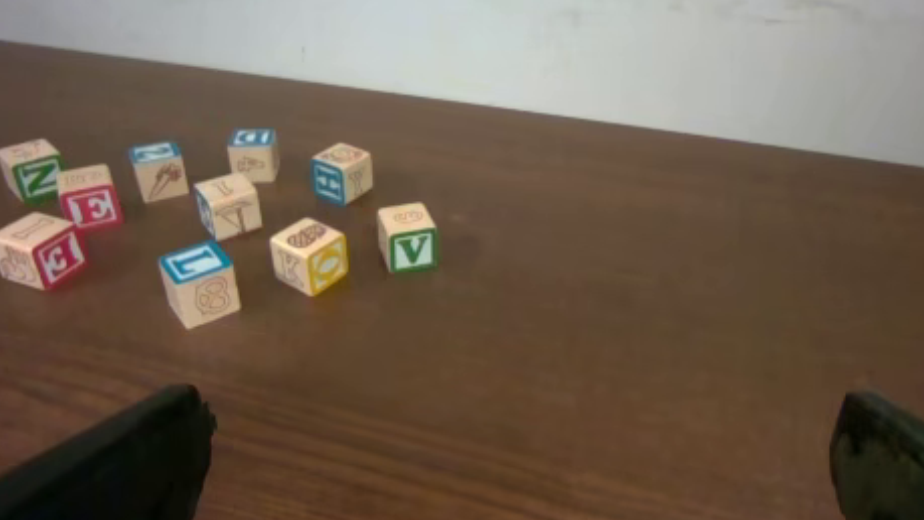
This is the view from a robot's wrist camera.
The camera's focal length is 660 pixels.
1. With respect to the gripper, is the pale block @ <311, 246> located on the left or on the right? Reply in plain English.
Easy: left.
2. With respect to the gripper, is the red-edged cube @ <37, 252> located on the left or on the right? Reply in plain English.
Easy: left.
3. How far is the red-edged cube @ <37, 252> in front of your fingers, counting only the direction they point? Roughly is fine. Reply in plain English.
About 234 millimetres.
